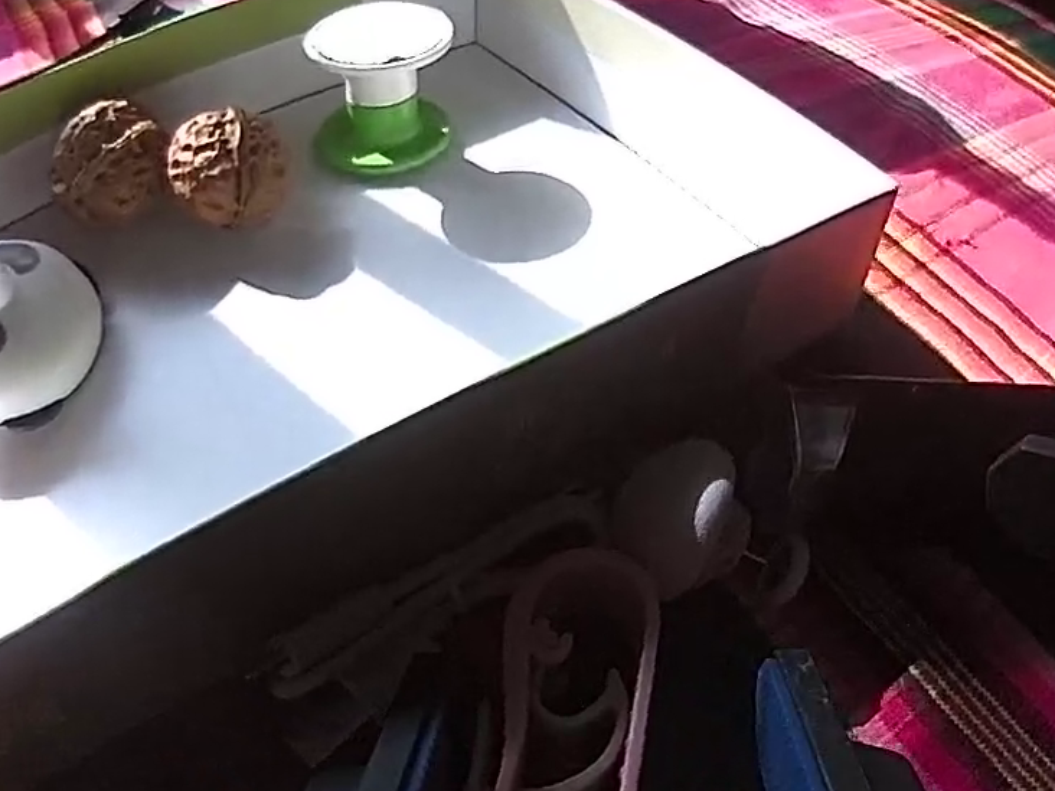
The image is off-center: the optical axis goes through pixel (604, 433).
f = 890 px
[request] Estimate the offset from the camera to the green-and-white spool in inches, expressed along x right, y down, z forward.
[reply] (-2.0, -3.2, 7.3)
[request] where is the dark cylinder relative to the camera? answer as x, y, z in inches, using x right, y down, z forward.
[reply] (2.2, -0.1, 5.3)
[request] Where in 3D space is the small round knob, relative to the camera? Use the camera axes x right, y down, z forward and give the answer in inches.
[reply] (0.4, 0.3, 5.1)
